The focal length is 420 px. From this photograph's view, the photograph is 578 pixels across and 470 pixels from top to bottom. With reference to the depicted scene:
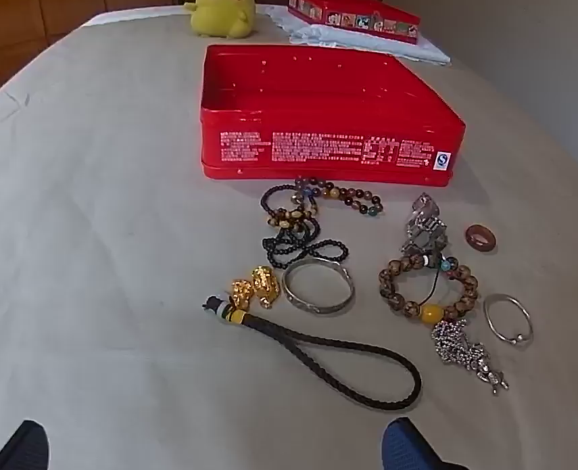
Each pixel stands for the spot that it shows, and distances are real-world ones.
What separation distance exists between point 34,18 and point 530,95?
239.7 centimetres

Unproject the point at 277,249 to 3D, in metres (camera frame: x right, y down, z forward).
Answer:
(-0.008, 0.010, 0.301)

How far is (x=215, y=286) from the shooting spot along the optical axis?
0.27 m

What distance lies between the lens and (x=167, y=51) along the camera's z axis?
0.69 m

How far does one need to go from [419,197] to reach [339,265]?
0.12 meters

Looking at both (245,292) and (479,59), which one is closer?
(245,292)

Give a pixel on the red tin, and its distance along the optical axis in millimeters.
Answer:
(333, 157), 372 millimeters

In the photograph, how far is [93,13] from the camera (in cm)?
187.4

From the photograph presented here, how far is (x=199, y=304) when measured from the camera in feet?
0.85

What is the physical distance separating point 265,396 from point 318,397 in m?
0.03

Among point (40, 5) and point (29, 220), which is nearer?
point (29, 220)

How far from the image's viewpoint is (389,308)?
27.6 centimetres

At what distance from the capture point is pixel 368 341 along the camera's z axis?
252 millimetres

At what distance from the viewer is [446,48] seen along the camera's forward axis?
6.103ft

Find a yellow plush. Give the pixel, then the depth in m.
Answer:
(226, 1), 0.708 m

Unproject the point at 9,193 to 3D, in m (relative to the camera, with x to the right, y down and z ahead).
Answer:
(-0.270, -0.052, 0.341)

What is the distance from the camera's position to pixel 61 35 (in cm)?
190.0

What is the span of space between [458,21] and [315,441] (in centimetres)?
206.6

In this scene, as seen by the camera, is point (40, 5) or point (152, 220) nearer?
point (152, 220)
